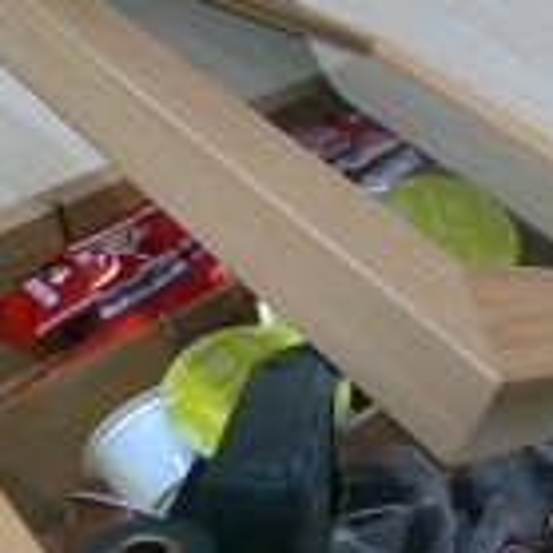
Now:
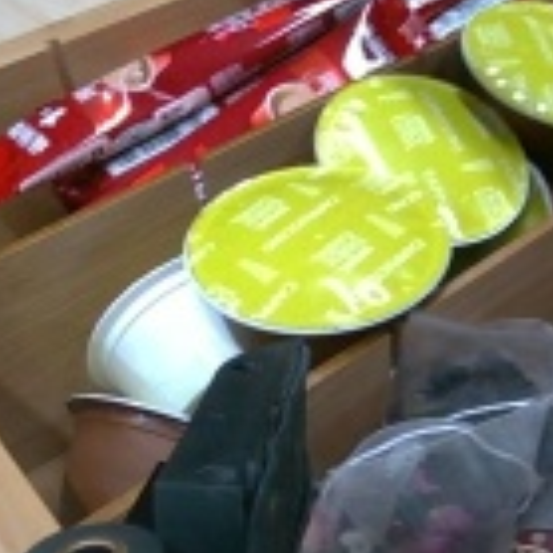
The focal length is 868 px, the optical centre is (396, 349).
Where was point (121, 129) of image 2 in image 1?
[111, 284]
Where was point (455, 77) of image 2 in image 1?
hidden
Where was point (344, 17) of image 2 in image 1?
hidden
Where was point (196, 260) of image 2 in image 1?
[170, 402]
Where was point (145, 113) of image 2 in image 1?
[129, 271]
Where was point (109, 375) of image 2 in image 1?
[99, 472]
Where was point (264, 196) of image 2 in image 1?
[218, 352]
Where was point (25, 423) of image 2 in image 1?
[33, 503]
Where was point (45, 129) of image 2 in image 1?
[55, 286]
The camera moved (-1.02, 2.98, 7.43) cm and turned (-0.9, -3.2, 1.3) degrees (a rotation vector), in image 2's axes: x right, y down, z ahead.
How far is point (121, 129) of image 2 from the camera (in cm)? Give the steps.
In image 1: (111, 284)
Lens distortion: small
Corrected for the turn = (111, 284) rotated by (0.9, 3.2, -1.3) degrees = (162, 277)
Disparity in y = 277 - 129 = 148 px
Pixels from centre = 277 - 349 = -72 px
Depth = (focal length × move down - pixels from centre × move ahead) / disparity = (868 × 2.98 - (-72) × 7.43) / 148 = (2586.64 - (-534.96)) / 148 = 3121.6 / 148 = 21.1 cm
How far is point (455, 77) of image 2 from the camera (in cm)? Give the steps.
In image 1: hidden, so can't triangulate
Depth by eye ≈ 23.5 cm
